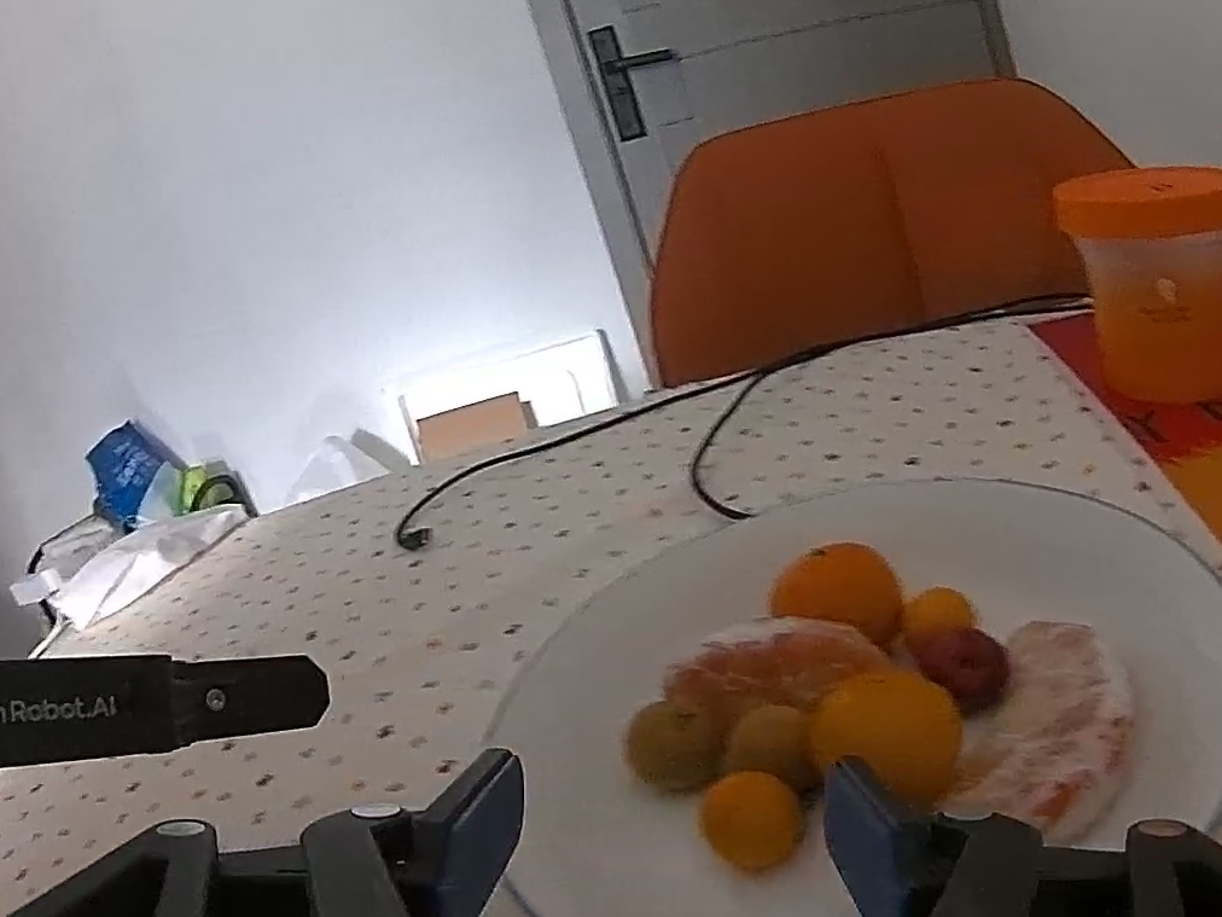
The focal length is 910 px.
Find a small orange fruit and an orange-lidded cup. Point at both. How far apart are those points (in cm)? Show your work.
Small orange fruit: at (841, 582), depth ≈ 27.6 cm
Orange-lidded cup: at (1157, 233), depth ≈ 35.7 cm
Difference in the image plane ≈ 23.5 cm
Depth difference = 35.7 - 27.6 = 8.1 cm
Straight-line distance = √(difference in the image plane² + depth difference²) = √(23.5² + 8.1²) = 24.9 cm
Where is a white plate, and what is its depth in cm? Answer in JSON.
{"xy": [614, 866], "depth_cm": 22.6}
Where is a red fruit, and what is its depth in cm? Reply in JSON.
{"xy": [969, 665], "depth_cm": 24.3}
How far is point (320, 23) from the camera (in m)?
1.516
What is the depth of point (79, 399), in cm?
189.6
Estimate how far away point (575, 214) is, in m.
1.720
